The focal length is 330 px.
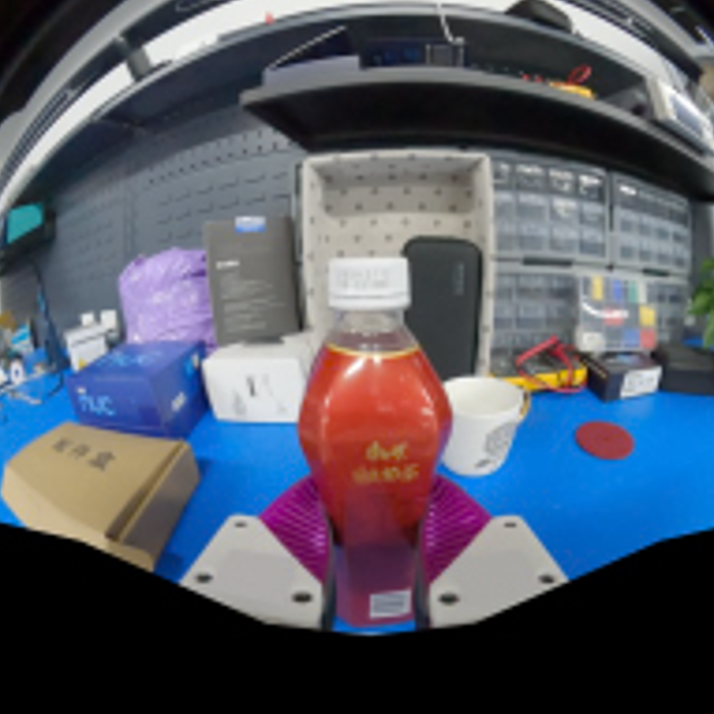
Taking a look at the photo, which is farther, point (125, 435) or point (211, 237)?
point (211, 237)

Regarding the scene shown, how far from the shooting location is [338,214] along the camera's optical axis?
1.492 ft

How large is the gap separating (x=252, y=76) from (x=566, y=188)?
709 mm

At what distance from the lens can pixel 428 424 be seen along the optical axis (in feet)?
0.289

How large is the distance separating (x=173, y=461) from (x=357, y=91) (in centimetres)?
48.6

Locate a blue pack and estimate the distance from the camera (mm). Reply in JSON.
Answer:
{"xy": [136, 386], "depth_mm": 329}

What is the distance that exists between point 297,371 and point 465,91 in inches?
17.06

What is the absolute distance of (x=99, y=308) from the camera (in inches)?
31.04

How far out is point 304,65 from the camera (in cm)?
31.9

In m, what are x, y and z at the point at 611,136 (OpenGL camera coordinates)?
(0.407, 0.350, -0.298)

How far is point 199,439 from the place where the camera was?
15.68 inches

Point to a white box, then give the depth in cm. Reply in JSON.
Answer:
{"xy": [256, 379], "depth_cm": 41.9}

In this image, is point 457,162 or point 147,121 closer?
point 457,162

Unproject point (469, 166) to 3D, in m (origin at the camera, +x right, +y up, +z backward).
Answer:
(0.149, 0.255, -0.366)

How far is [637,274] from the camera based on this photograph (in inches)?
16.47

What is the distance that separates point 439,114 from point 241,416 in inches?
21.33

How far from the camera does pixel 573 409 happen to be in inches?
15.05

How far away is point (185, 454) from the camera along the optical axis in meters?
0.287

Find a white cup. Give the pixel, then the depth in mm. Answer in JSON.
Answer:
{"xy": [484, 424], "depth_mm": 265}

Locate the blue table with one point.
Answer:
[644,484]

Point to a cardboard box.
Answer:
(102, 491)

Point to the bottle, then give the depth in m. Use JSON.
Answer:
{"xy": [375, 439], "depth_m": 0.088}

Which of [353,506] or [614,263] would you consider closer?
[353,506]
